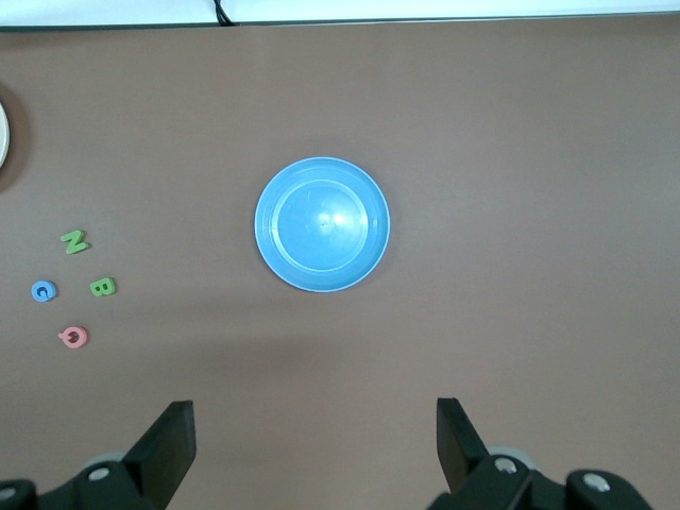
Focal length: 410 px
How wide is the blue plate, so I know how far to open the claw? 19.7 centimeters
